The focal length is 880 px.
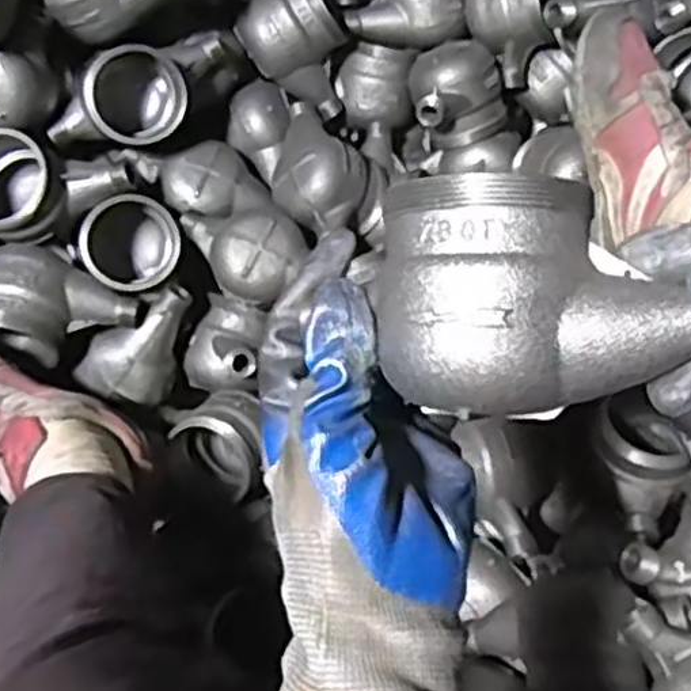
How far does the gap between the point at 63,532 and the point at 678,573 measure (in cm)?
38.2

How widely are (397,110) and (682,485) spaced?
426 millimetres

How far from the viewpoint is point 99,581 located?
43.2 cm

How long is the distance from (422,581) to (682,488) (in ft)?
1.236

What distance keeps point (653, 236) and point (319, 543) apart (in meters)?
0.156

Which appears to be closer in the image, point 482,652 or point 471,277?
point 471,277

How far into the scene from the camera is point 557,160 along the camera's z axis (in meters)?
0.744

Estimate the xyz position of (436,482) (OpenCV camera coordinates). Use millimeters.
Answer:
(34, 51, 333)

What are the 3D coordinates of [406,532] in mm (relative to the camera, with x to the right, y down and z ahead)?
(21, 64, 306)

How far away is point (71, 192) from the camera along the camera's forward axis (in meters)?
0.700

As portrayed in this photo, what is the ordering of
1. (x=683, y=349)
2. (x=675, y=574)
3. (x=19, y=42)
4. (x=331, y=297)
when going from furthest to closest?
(x=19, y=42) → (x=675, y=574) → (x=331, y=297) → (x=683, y=349)

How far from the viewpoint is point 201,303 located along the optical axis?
0.774 metres

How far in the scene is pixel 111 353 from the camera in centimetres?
73.8

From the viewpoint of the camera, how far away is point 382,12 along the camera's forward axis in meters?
0.803

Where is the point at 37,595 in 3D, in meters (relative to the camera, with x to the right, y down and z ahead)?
(-0.134, 0.109, 0.399)

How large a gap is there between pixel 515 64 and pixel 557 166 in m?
0.124

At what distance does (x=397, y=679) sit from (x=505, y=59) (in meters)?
0.648

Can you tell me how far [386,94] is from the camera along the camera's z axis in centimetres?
81.4

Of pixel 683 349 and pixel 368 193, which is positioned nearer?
pixel 683 349

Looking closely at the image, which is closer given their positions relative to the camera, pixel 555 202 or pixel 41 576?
pixel 555 202

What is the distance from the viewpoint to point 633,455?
0.640 m

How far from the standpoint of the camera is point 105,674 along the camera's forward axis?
333mm

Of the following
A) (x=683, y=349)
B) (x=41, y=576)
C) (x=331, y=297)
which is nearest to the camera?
(x=683, y=349)
